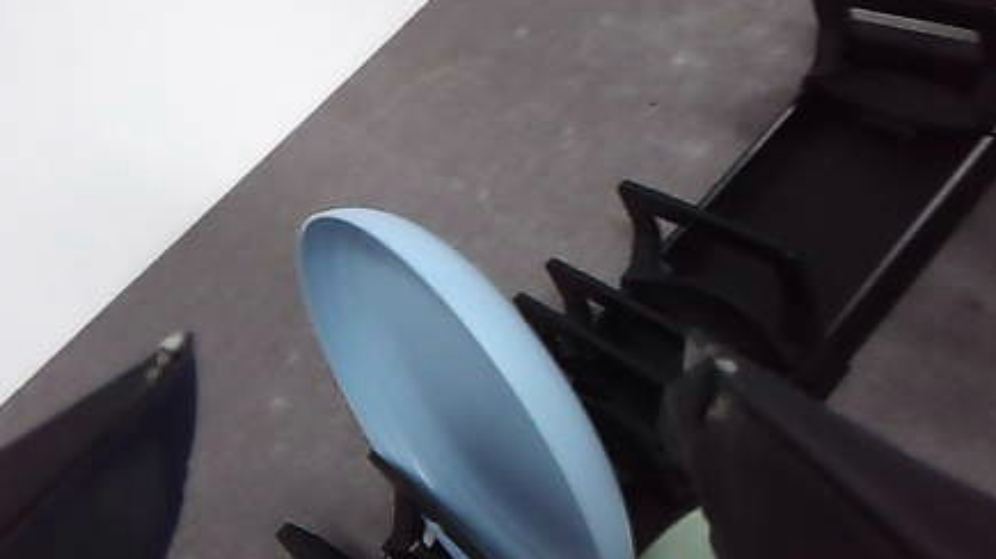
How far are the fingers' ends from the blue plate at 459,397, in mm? approx. 333 millimetres
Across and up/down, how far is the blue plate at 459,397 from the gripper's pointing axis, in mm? 9 millimetres to the right, 186 millimetres down
